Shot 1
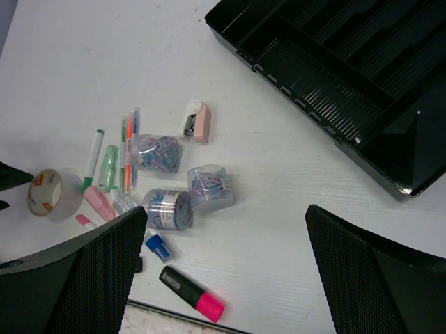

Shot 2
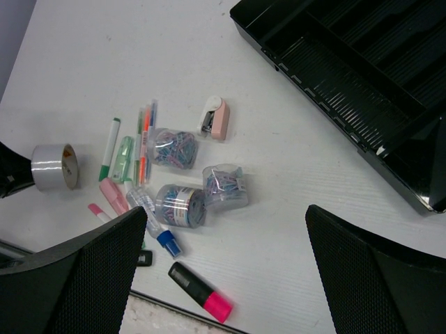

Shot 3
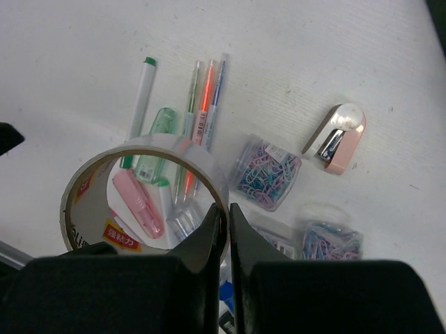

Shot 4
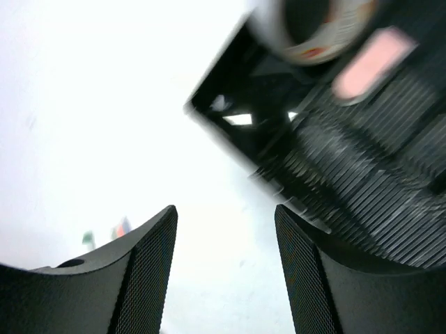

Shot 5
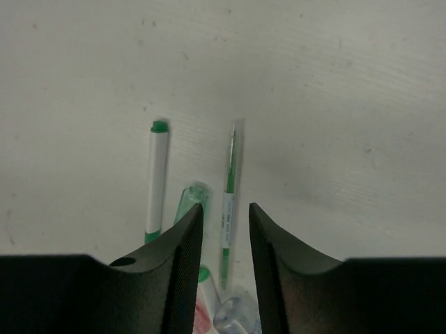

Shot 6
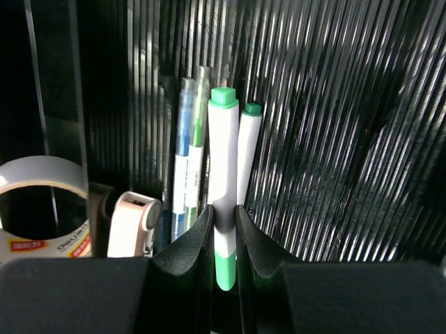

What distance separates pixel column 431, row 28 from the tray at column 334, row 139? 7.1 centimetres
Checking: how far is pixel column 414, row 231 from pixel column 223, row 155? 13.9 centimetres
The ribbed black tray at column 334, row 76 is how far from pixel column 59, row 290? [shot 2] 39.8 centimetres
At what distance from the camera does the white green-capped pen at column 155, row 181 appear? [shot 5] 21.5 centimetres
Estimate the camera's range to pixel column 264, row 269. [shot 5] 9.0 centimetres
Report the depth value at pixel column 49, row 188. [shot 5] 24.2 centimetres
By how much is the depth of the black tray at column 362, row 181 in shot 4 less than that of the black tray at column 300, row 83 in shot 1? 14.1 centimetres
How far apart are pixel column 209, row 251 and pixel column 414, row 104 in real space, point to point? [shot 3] 27.2 centimetres
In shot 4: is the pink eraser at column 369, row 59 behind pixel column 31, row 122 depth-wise no
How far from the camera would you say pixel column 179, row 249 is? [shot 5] 8.7 centimetres
